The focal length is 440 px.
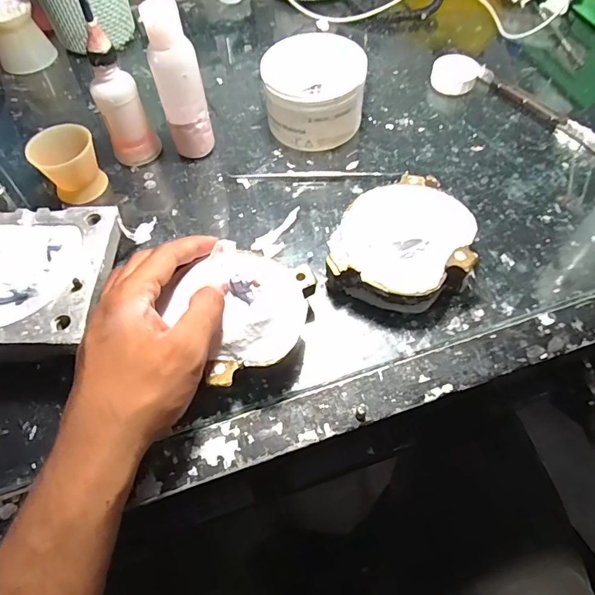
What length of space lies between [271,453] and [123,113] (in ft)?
1.00

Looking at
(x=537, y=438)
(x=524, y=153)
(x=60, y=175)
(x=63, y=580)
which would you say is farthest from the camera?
(x=537, y=438)

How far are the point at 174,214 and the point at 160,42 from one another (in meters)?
0.13

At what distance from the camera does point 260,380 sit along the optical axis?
0.30 metres

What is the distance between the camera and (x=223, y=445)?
0.923ft

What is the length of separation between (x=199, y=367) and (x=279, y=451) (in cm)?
7.7

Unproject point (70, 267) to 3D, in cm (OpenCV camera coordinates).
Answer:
(-15.4, -2.1, 30.3)

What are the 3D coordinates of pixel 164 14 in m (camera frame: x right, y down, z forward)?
(-0.098, -0.209, 0.329)

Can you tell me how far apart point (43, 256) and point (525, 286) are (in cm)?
35.4

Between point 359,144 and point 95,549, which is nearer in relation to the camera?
point 95,549

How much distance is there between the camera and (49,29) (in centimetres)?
50.8

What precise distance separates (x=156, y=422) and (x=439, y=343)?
0.644 feet

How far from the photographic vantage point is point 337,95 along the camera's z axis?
0.38 metres

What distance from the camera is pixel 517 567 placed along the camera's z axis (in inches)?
17.27

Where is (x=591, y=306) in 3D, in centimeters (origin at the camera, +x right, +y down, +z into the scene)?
(21.7, 0.7, 32.8)

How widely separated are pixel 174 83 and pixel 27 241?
0.549 ft

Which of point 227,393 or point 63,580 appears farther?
point 227,393

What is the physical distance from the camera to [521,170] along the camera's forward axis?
405 millimetres

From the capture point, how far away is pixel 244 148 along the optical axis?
1.401ft

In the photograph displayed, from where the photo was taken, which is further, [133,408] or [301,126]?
[301,126]

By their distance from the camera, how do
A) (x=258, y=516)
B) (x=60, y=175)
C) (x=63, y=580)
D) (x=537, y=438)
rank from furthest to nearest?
(x=537, y=438) → (x=258, y=516) → (x=60, y=175) → (x=63, y=580)

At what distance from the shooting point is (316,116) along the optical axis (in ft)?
1.27

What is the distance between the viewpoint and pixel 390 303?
1.026ft
